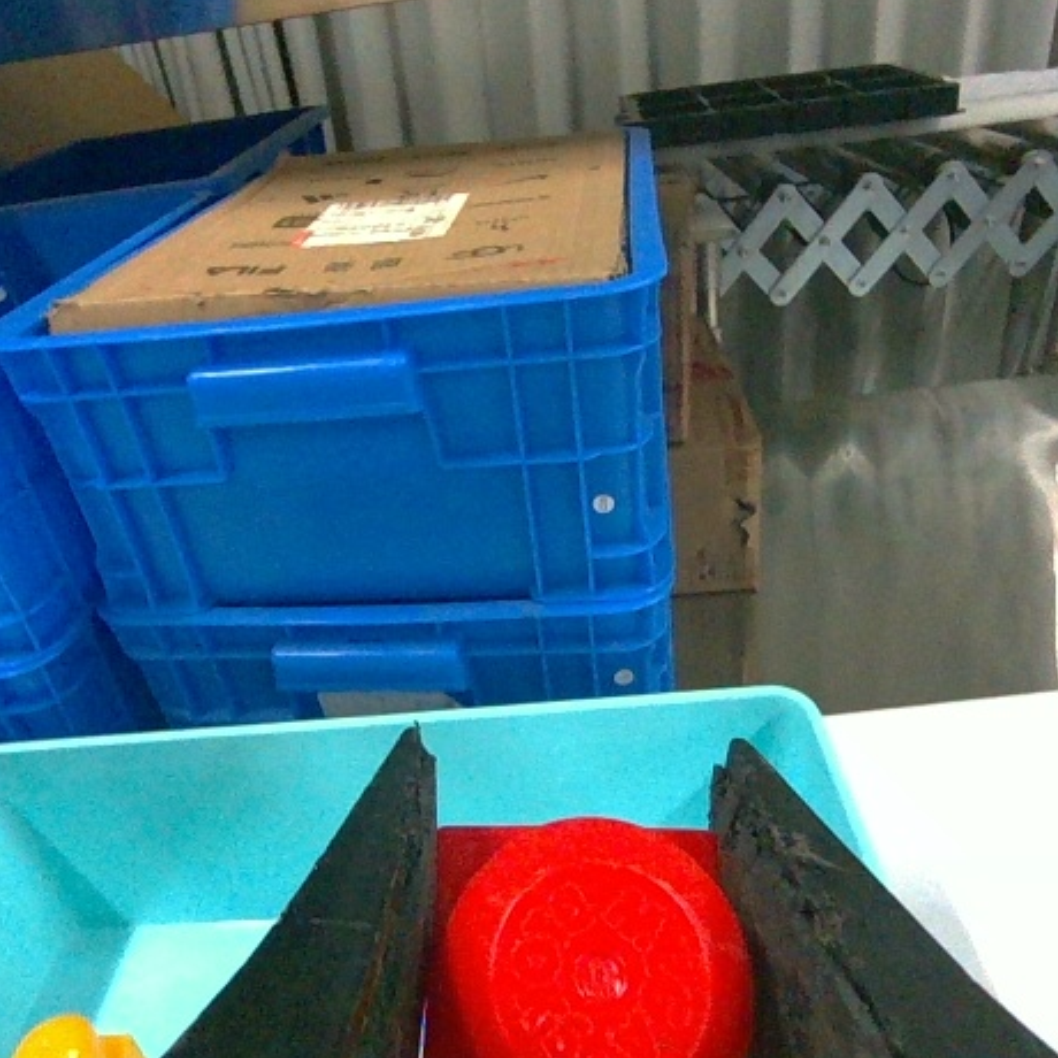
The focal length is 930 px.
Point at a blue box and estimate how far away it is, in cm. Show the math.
Pixel: (431, 451)
Edge pixels: (78, 497), (659, 356)
Apparent size = sqrt((659 - 78)^2 + (497 - 356)^2) = 598 px
True size ≈ 29.9 cm
Depth = focal length * true size / apparent size = 930 * 29.9 / 598 = 46.5 cm
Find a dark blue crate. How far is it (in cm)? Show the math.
Pixel: (251, 661)
Edge pixels: (144, 669), (670, 643)
Apparent size = sqrt((670 - 144)^2 + (669 - 643)^2) = 527 px
True size ≈ 29.7 cm
Depth = focal length * true size / apparent size = 930 * 29.7 / 527 = 52.4 cm
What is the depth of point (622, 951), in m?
0.075
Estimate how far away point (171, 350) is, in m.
0.419
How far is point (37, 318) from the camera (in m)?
0.462
